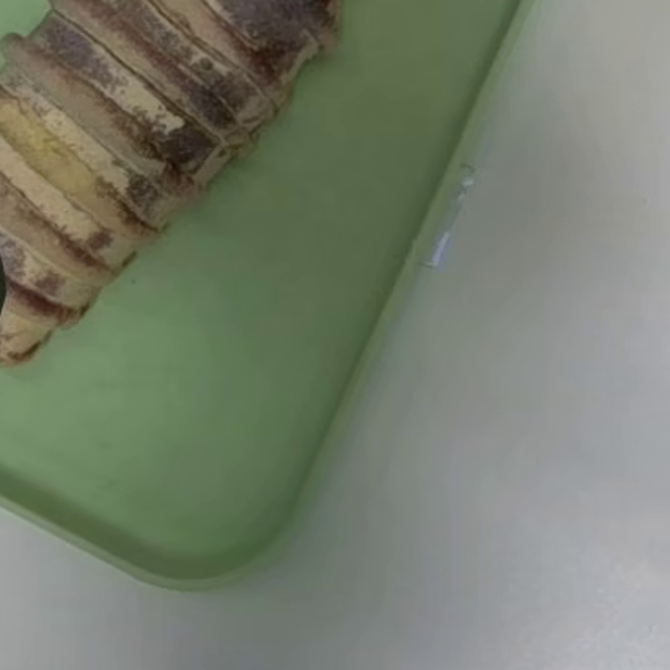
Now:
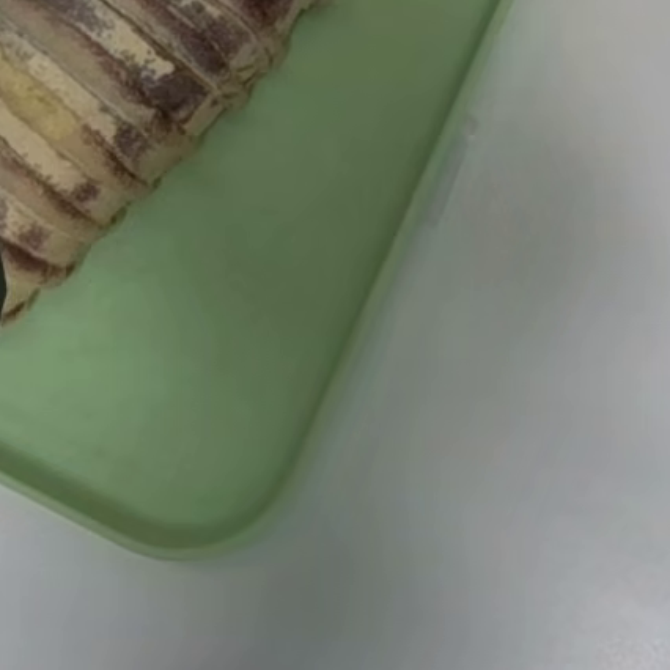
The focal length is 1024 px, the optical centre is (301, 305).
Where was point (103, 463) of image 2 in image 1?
[115, 495]
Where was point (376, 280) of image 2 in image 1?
[377, 323]
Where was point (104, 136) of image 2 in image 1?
[117, 188]
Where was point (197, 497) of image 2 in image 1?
[205, 529]
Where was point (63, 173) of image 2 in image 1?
[78, 223]
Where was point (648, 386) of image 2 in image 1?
[636, 427]
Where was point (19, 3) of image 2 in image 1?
[35, 60]
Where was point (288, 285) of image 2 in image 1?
[293, 326]
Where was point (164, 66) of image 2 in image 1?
[174, 121]
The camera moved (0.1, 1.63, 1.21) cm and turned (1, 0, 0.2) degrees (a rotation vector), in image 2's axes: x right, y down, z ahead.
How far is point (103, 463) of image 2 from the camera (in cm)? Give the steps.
Match in image 1: (115, 495)
Lens distortion: small
With the camera's turn undone = (115, 495) rotated by (-1, 0, -0.2) degrees = (115, 514)
Disparity in y = 514 - 463 = 51 px
Pixels from centre = 514 - 305 = 209 px
Depth = (focal length * move down - pixels from centre * move ahead) / disparity = (1024 * 1.63 - 209 * 1.21) / 51 = (1669.12 - 252.89) / 51 = 1416.23 / 51 = 27.8 cm
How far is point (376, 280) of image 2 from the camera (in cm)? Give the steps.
Match in image 1: (377, 323)
Lens distortion: small
With the camera's turn undone = (377, 323) rotated by (-1, 0, -0.2) degrees = (377, 341)
Disparity in y = 341 - 280 = 61 px
Pixels from centre = 341 - 305 = 36 px
Depth = (focal length * move down - pixels from centre * move ahead) / disparity = (1024 * 1.63 - 36 * 1.21) / 61 = (1669.12 - 43.56) / 61 = 1625.56 / 61 = 26.6 cm
